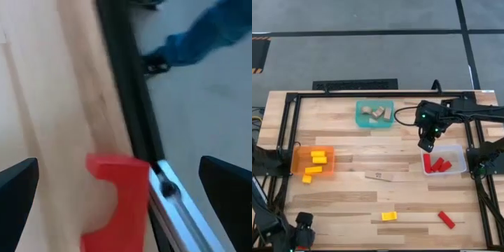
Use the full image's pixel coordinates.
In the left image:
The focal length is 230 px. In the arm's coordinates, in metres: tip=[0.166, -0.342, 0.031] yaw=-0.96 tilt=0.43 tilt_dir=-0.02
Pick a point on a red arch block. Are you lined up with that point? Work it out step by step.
Red arch block: pixel (132, 199)
Spot straight below the gripper: (101, 159)
Error right in the image ≈ 0.020 m
Error up in the image ≈ -0.026 m
Image right, in the arm's axes = (cos(yaw), sin(yaw)) = (cos(-0.96), sin(-0.96)) = (0.574, -0.819)
Image up, in the arm's axes = (-sin(yaw), cos(yaw)) = (0.819, 0.574)
Move = error right × image right + error up × image up = 0.020 × (0.574, -0.819) + (-0.026) × (0.819, 0.574) = (-0.010, -0.031) m
Goal = tip + move = (0.166, -0.342) + (-0.010, -0.031) = (0.156, -0.373) m
Length of the move = √((-0.010)² + (-0.031)²) = 0.033 m
Lined up (within 0.02 m)? 0.033 ≥ 0.02, so no
